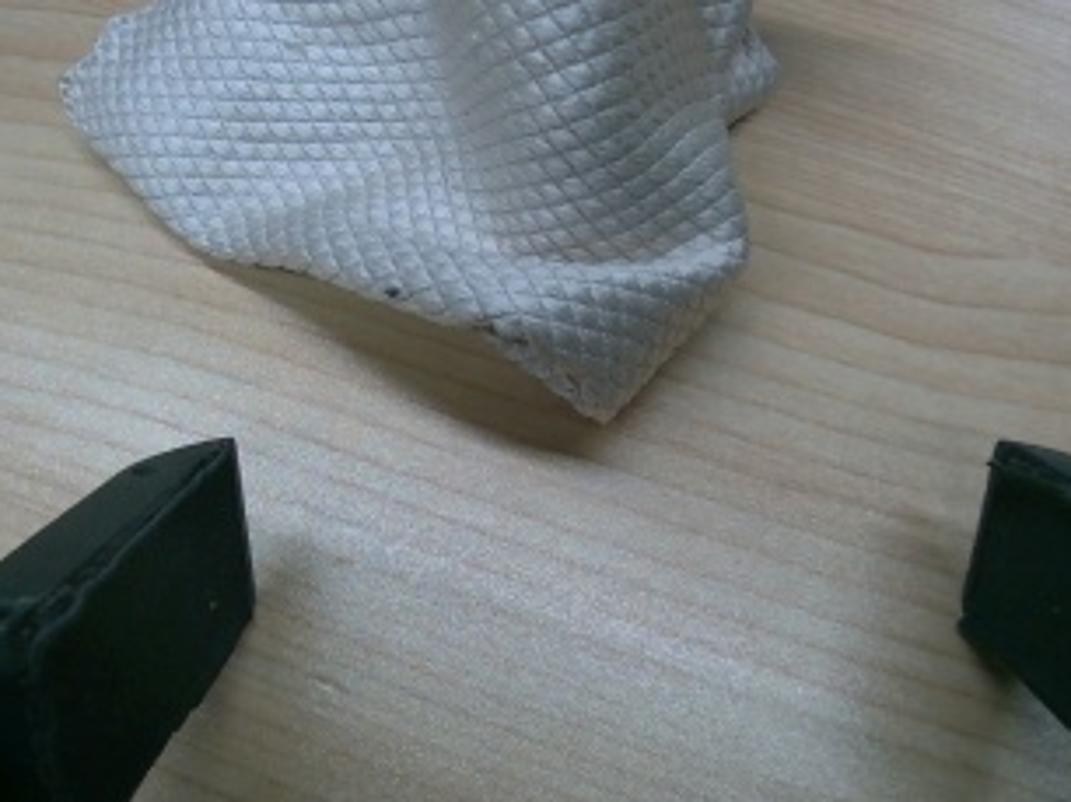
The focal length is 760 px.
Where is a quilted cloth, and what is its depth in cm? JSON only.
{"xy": [446, 152], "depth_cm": 11.7}
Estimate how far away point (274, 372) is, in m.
0.111
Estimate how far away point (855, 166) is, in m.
0.130
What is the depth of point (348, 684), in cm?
9.1
